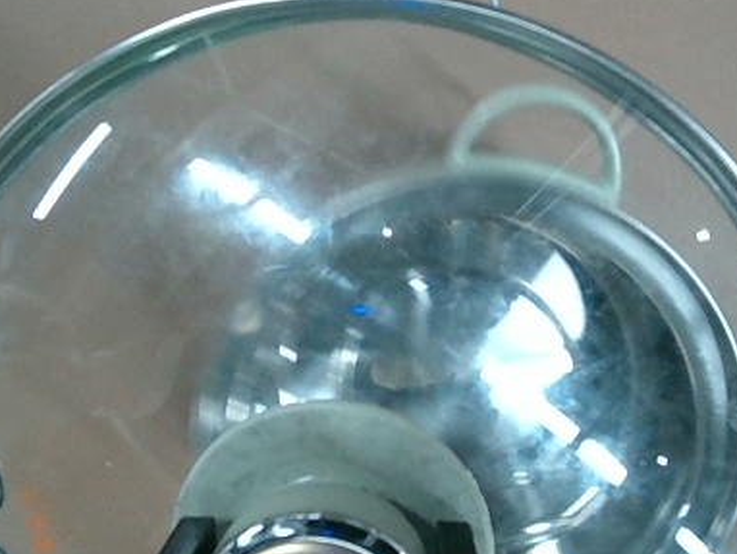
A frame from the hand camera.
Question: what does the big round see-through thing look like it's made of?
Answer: clear glass, with a shiny rim

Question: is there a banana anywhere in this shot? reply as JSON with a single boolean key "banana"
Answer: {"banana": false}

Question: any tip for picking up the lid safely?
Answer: grip it by the knob and keep it level

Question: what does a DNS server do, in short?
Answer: translates domain names to IP addresses

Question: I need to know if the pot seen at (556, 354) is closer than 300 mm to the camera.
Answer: Yes.

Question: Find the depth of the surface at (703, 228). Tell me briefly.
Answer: Somewhere near 368 mm.

